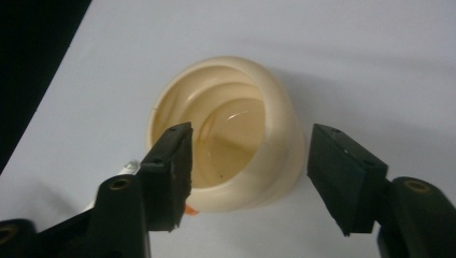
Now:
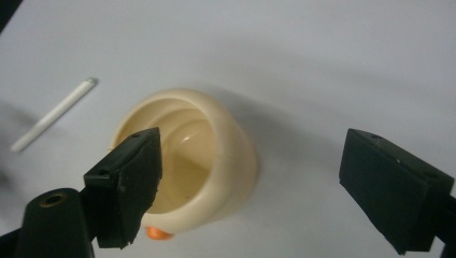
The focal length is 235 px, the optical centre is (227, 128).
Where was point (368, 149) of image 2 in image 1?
on the gripper
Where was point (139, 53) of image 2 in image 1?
hidden
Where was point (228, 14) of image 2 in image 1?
[292, 79]
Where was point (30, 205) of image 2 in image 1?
on the gripper
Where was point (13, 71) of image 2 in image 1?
[52, 148]
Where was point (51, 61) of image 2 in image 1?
[88, 137]
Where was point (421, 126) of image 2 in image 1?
out of view
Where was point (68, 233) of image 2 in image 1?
on the gripper
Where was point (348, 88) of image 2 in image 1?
out of view
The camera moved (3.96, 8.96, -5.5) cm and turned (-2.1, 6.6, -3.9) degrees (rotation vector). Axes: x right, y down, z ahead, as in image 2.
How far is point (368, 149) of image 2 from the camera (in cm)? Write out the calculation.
In image 1: it moves with the camera, so can't triangulate
Depth ≈ 7.9 cm
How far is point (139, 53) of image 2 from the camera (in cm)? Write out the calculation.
In image 1: hidden, so can't triangulate
Depth ≈ 31.5 cm
